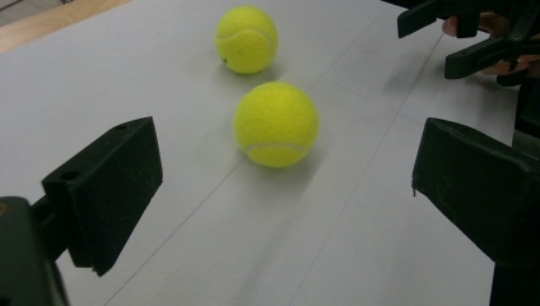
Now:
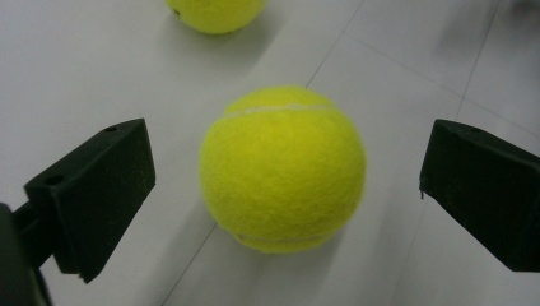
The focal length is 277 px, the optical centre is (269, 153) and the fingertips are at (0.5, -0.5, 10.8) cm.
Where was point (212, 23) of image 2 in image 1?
[244, 66]
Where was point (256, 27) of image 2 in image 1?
[269, 72]
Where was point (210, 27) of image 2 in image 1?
[242, 69]
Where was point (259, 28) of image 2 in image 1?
[270, 73]
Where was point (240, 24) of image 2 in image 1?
[260, 68]
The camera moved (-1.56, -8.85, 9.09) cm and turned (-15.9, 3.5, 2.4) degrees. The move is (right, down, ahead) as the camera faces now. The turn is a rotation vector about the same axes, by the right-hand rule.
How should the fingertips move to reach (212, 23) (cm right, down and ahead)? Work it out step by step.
Same point in image 1: (244, 66)
Lens distortion: small
Corrected for the turn = (244, 66) rotated by (15.9, -3.5, -2.4) degrees = (216, -29)
Parallax in y = -29 − 23 = -52 px
Pixels from centre = -29 − 153 = -182 px
Depth = (focal length × move down − pixels from centre × move ahead) / parallax = (277 × (-8.85) − (-182) × 9.09) / (-52) = (-2451.45 − (-1654.38)) / (-52) = -797.07 / (-52) = 15.3 cm
Right of the camera = (x − centre x) × depth / focal length = (212 − 269) × 15.3 / 277 = -3.1 cm
Down from the camera = (y − centre y) × depth / focal length = (23 − 153) × 15.3 / 277 = -7.2 cm
From the fingertips = (right, down, depth) − fingertips = (-3.1, -7.2, 15.3) − (0.5, -0.5, 10.8) = (-3.6, -6.7, 4.5) cm
Between the fingers? no
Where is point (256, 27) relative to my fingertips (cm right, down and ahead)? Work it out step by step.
Same point in image 1: (269, 72)
Lens distortion: small
Corrected for the turn = (269, 72) rotated by (15.9, -3.5, -2.4) degrees = (245, -21)
Parallax in y = -21 − 27 = -48 px
Pixels from centre = -21 − 153 = -174 px
Depth = (focal length × move down − pixels from centre × move ahead) / parallax = (277 × (-8.85) − (-174) × 9.09) / (-48) = (-2451.45 − (-1581.66)) / (-48) = -869.79 / (-48) = 18.1 cm
Right of the camera = (x − centre x) × depth / focal length = (256 − 269) × 18.1 / 277 = -0.8 cm
Down from the camera = (y − centre y) × depth / focal length = (27 − 153) × 18.1 / 277 = -8.2 cm
From the fingertips = (right, down, depth) − fingertips = (-0.8, -8.2, 18.1) − (0.5, -0.5, 10.8) = (-1.3, -7.7, 7.3) cm
Between the fingers? no
